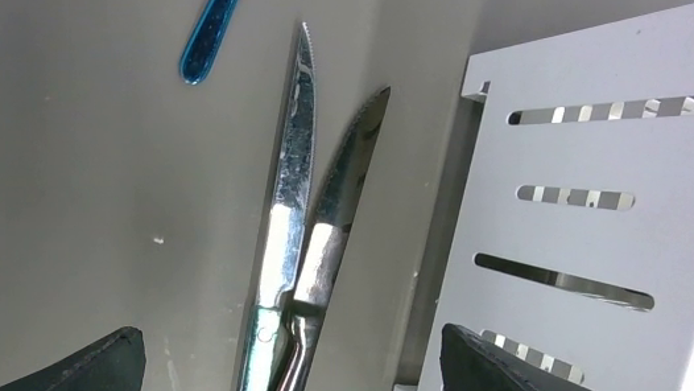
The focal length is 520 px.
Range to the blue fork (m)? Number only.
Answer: 0.200
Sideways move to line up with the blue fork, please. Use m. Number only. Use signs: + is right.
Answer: -0.034
